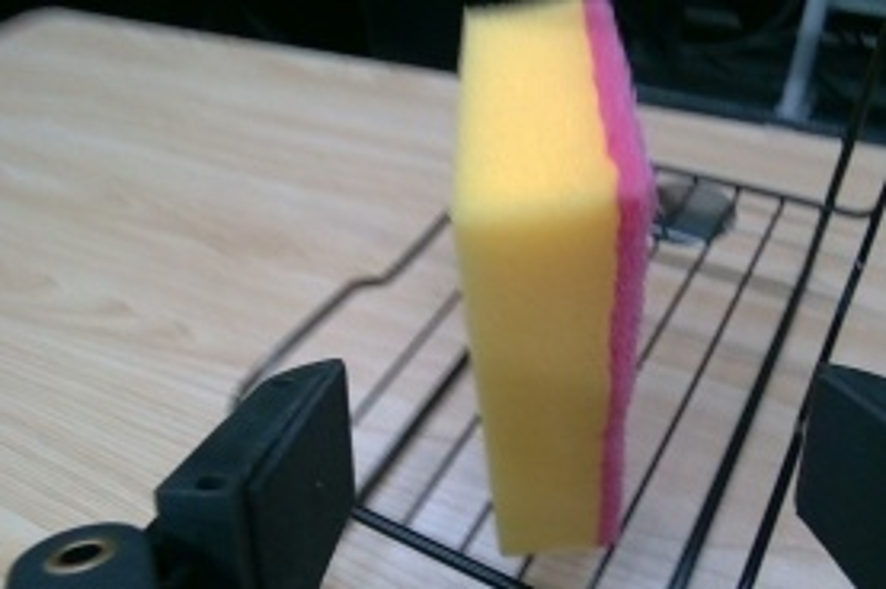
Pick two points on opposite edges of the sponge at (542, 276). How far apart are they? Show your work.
True size ≈ 2.8 cm
Opposite edges: (462, 276), (641, 276)
Apparent size = 641 - 462 = 179 px
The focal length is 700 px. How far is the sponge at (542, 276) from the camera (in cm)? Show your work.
Distance from the camera = focal length * true size / apparent size = 700 * 2.8 / 179 = 10.9 cm
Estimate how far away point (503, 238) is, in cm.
10.3
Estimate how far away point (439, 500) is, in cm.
23.4
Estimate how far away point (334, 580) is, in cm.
21.8
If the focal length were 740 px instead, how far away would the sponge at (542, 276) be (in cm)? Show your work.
Distance from the camera = focal length * true size / apparent size = 740 * 2.8 / 179 = 11.6 cm
